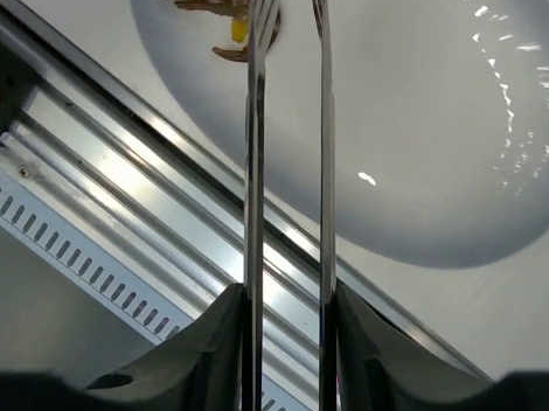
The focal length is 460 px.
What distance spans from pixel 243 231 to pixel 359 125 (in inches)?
4.46

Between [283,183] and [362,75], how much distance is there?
0.290ft

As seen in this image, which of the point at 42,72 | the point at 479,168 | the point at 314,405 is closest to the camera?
the point at 479,168

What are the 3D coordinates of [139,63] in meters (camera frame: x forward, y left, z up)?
(0.327, 0.093, 0.098)

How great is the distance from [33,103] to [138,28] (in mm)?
111

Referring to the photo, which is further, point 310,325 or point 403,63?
point 310,325

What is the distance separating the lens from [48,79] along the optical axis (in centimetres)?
33.9

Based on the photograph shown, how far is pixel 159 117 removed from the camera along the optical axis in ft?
1.101

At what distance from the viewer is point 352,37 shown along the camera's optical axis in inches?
11.82

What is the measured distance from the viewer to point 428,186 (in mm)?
312

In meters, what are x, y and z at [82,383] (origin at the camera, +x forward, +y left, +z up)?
(0.384, 0.163, -0.151)

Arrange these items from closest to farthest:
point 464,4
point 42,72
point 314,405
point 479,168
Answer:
1. point 464,4
2. point 479,168
3. point 42,72
4. point 314,405

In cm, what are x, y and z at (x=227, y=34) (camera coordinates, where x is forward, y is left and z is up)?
(30.5, 3.0, 11.1)

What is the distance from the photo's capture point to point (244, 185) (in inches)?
13.16

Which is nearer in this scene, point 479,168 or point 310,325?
point 479,168

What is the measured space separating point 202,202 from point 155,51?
107 mm

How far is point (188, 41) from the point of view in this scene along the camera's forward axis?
0.304 m

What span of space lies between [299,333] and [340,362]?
0.232 meters

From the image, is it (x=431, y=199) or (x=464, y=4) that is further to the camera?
(x=431, y=199)

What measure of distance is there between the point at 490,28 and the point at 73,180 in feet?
1.006

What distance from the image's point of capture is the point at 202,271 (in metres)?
0.352

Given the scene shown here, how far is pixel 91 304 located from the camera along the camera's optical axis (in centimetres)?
36.8

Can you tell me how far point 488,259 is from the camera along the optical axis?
0.944ft
